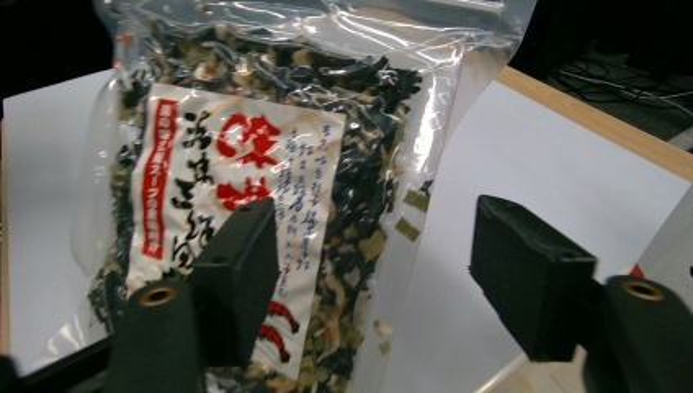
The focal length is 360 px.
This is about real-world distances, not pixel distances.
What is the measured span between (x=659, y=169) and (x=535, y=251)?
351mm

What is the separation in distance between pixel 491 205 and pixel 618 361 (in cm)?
4.3

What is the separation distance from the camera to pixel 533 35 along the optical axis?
1.429 m

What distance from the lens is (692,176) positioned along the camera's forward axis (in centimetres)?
33.5

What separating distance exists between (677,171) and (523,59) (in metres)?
1.366

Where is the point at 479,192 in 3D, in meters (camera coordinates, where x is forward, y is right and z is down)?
(0.307, 0.116, -0.004)

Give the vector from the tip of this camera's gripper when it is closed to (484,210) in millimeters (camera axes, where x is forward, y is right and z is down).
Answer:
(-21, 27, -3)

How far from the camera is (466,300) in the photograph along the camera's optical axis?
0.791 ft

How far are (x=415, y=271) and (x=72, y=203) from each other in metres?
0.301

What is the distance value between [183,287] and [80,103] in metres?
0.468

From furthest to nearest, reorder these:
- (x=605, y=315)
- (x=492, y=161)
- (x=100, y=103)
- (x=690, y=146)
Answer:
(x=690, y=146) → (x=100, y=103) → (x=492, y=161) → (x=605, y=315)

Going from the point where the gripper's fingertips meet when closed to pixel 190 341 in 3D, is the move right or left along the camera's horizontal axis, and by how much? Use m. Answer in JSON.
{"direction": "left", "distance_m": 0.032}

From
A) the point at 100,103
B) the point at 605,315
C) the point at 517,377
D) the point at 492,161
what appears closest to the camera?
the point at 605,315

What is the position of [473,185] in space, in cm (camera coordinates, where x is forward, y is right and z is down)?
(31.3, 11.2, -0.9)

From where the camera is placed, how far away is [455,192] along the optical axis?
0.308 metres

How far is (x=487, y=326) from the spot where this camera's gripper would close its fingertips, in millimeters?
162

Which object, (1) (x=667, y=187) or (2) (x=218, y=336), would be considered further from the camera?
(1) (x=667, y=187)

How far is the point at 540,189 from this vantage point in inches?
12.11

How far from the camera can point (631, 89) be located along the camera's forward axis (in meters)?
1.581

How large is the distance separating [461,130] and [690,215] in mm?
223

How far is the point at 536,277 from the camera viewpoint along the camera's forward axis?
7.2 cm

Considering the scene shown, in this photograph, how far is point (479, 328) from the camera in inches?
8.96

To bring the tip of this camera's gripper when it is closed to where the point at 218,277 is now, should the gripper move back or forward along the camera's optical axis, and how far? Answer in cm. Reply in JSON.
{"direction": "back", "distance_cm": 4.5}

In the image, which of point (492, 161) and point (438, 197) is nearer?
point (438, 197)

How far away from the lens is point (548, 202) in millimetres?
298

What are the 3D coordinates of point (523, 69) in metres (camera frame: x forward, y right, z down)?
(1.527, 0.769, -0.548)
